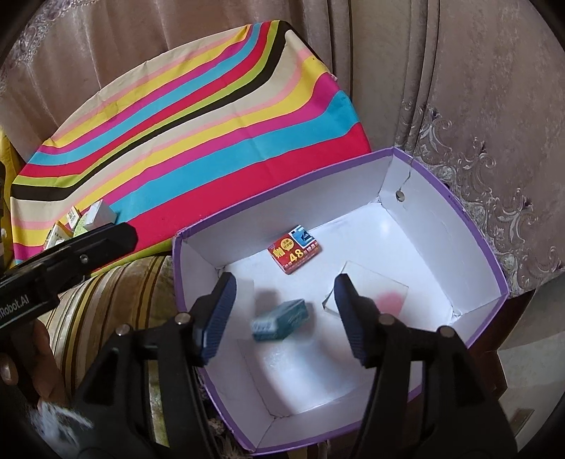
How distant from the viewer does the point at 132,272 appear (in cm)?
19.7

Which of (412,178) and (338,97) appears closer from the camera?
(412,178)

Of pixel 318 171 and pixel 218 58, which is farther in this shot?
pixel 218 58

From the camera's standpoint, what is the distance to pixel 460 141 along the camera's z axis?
25.33 inches

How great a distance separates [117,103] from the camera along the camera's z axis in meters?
0.458

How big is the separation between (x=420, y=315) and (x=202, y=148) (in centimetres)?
42.1

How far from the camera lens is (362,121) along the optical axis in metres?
0.809

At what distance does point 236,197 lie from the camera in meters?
0.252

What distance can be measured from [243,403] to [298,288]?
0.169 metres

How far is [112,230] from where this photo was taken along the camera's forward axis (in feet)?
0.320

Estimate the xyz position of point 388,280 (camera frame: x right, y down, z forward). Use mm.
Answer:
(128, 73, 245)

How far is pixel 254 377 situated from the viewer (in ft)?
0.739

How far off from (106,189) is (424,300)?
58.8 centimetres

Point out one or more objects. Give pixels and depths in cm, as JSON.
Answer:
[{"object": "teal box", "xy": [280, 319], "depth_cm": 21.8}, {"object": "purple-rimmed white box", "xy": [473, 226], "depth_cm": 18.3}]

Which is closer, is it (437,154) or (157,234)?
(157,234)

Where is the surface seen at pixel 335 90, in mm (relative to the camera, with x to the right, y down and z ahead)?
(79, -211, 297)

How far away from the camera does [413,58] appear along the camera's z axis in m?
0.568

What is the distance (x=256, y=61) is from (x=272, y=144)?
0.993ft
